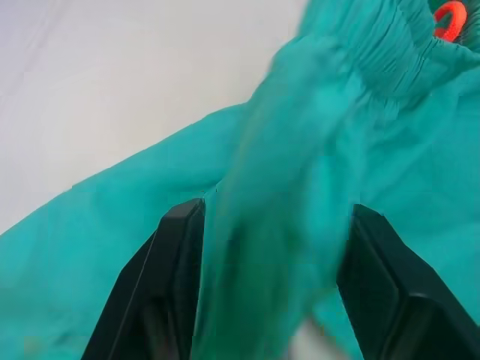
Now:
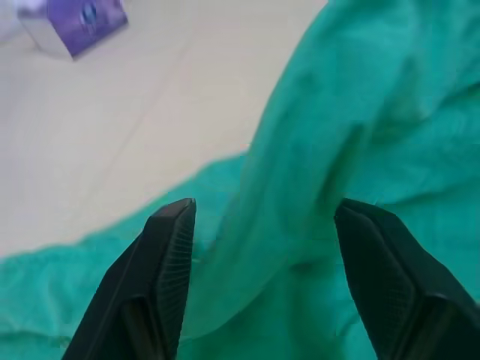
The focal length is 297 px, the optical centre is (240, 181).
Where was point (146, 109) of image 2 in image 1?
[7, 100]
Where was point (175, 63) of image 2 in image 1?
[40, 40]
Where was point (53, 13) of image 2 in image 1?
out of view
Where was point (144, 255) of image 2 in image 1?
on the gripper
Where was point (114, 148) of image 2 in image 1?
out of view
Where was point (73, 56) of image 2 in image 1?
out of view
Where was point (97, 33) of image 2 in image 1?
out of view
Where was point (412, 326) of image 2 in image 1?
on the gripper
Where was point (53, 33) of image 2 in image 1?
out of view
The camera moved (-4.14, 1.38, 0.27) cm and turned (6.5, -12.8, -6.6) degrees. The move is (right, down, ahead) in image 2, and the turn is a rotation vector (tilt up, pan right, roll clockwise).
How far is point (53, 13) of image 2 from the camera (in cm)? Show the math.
Match in image 1: out of view, so can't triangulate
Depth by eye ≈ 40.0 cm
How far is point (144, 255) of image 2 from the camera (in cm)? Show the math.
Match in image 1: it moves with the camera, so can't triangulate
Depth by eye ≈ 6.8 cm
